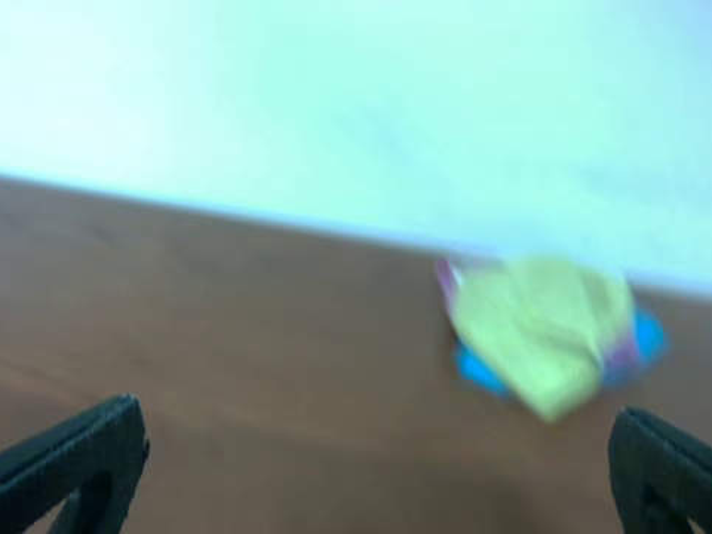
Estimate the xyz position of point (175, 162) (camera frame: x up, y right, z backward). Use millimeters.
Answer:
(143, -245, -665)

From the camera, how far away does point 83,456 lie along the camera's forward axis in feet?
0.26

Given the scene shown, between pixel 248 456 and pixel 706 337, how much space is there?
52.3 centimetres

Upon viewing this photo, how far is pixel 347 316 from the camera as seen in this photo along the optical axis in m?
0.48

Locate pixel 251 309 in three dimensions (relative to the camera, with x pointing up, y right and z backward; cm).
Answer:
(-4.1, -10.2, -47.8)

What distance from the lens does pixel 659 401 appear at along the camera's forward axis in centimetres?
42.8

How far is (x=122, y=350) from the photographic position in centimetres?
40.4

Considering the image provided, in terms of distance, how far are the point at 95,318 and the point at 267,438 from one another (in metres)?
0.21

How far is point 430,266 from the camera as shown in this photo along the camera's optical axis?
60.3 cm

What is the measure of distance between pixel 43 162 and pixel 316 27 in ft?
1.42

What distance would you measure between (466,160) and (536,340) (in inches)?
11.27

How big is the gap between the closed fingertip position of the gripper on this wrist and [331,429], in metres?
0.28

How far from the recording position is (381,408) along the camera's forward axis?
0.38 metres

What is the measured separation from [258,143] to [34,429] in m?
0.42

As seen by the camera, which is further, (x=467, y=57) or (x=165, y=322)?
(x=467, y=57)

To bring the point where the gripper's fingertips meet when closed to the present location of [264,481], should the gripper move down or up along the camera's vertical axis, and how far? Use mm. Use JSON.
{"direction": "down", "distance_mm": 105}

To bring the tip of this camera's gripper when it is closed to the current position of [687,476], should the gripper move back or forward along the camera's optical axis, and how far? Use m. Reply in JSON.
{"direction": "back", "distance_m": 0.024}

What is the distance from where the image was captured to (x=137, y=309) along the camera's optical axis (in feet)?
1.49

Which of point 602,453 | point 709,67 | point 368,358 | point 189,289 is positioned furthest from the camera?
point 709,67

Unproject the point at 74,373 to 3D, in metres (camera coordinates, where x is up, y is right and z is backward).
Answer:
(-0.081, -0.216, -0.376)

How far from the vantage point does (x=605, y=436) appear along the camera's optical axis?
1.258 ft

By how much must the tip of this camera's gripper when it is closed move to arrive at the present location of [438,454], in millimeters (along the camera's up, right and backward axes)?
(-103, 57, -255)

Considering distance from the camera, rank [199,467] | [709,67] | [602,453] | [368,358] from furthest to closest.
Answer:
[709,67] > [368,358] > [602,453] > [199,467]

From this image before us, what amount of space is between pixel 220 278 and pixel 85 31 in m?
0.37

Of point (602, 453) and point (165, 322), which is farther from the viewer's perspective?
point (165, 322)

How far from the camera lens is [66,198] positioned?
63.5cm
